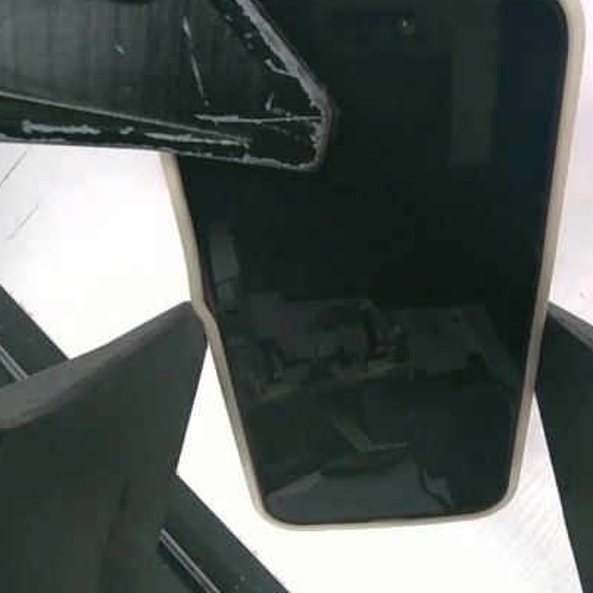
<question>If the robot was trying to centre the phone, did its aim overshoot to the left?</question>
<answer>Yes</answer>
<question>Which side of the phone would you tap to send it toward the middle of the picture, right or left?</question>
<answer>Right</answer>
